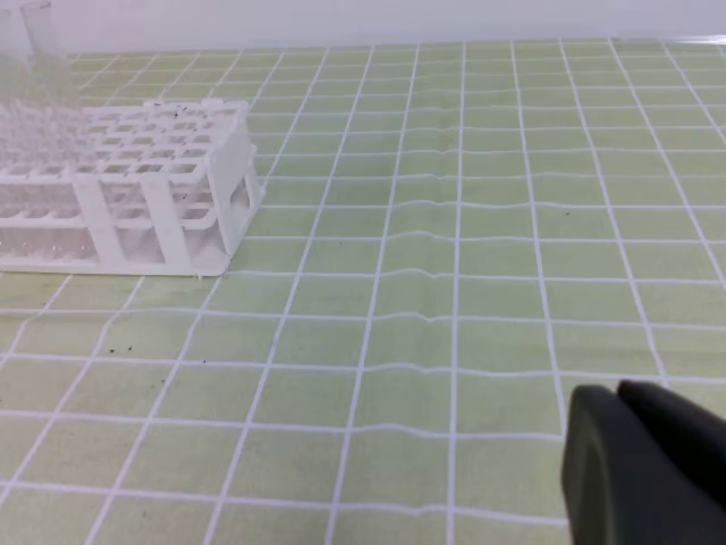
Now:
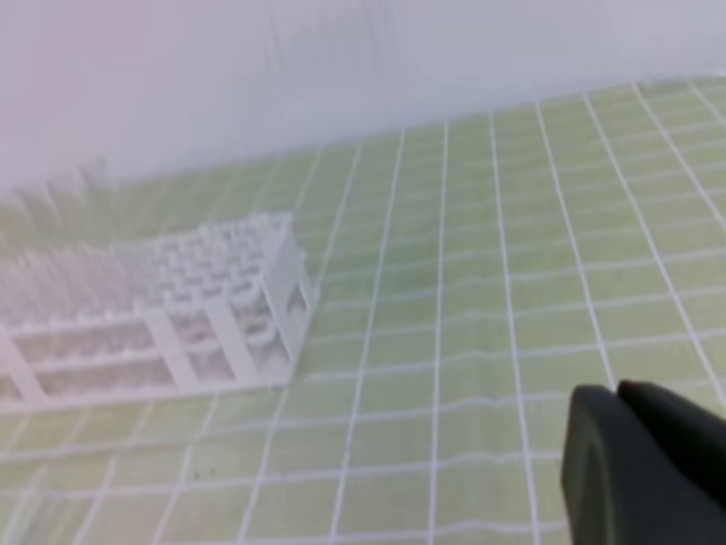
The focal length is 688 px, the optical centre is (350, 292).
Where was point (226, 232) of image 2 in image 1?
[173, 111]
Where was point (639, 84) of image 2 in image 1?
[614, 40]
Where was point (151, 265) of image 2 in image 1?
[88, 130]
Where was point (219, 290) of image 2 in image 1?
[159, 166]
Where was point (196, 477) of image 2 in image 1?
[112, 352]
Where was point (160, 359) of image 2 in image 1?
[85, 230]
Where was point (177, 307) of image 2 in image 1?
[110, 176]
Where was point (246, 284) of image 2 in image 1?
[189, 165]
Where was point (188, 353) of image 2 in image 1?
[117, 228]
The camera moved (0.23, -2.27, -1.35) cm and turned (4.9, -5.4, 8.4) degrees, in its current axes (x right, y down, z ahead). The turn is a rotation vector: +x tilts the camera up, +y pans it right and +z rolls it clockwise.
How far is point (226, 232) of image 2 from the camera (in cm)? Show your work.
Match in image 1: (173, 111)
Lens distortion: small
With the camera's turn undone = (173, 111) rotated by (-4.9, 5.4, -8.4) degrees = (224, 197)
Parallax in y = 197 - 232 = -35 px
Pixels from centre = 197 - 292 = -95 px
Depth = (focal length · move down - pixels from centre · move ahead) / parallax = (688 · (-2.27) - (-95) · (-1.35)) / (-35) = (-1561.76 - 128.25) / (-35) = -1690.01 / (-35) = 48.3 cm
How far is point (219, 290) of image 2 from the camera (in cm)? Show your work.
Match in image 1: (159, 166)
Lens distortion: small
With the camera's turn undone = (159, 166) rotated by (-4.9, 5.4, -8.4) degrees = (217, 251)
Parallax in y = 251 - 290 = -39 px
Pixels from centre = 251 - 292 = -41 px
Depth = (focal length · move down - pixels from centre · move ahead) / parallax = (688 · (-2.27) - (-41) · (-1.35)) / (-39) = (-1561.76 - 55.35) / (-39) = -1617.11 / (-39) = 41.5 cm
